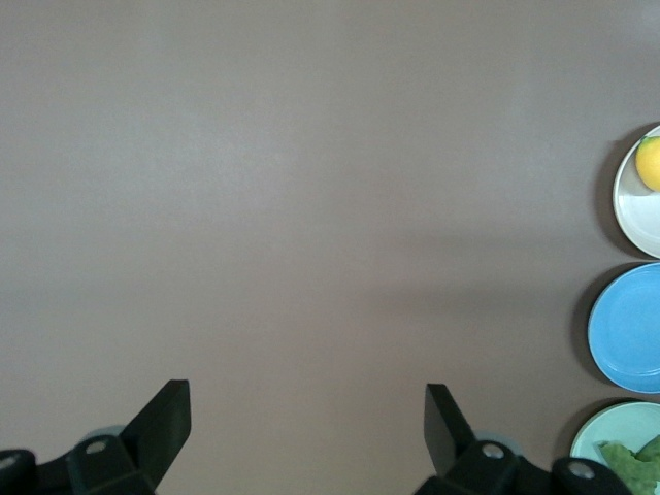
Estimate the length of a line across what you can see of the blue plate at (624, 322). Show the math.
True span ≈ 17.0 cm
Edge pixels: (623, 274), (623, 387)
Span in pixels = 387 − 274 = 113 px
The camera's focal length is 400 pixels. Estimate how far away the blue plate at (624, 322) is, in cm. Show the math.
Depth = focal length × true span / span in pixels = 400 × 17.0 / 113 = 60.2 cm
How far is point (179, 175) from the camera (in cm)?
56.6
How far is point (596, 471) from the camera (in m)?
0.094
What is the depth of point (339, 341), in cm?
59.6
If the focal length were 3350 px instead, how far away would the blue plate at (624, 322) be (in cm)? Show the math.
Depth = focal length × true span / span in pixels = 3350 × 17.0 / 113 = 504.0 cm
